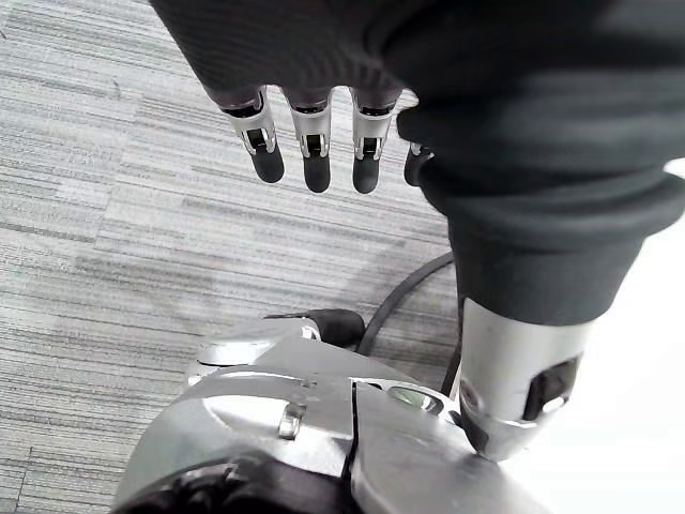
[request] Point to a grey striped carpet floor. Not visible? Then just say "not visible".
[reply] column 107, row 214
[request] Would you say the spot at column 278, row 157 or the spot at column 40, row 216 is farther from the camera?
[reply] the spot at column 40, row 216
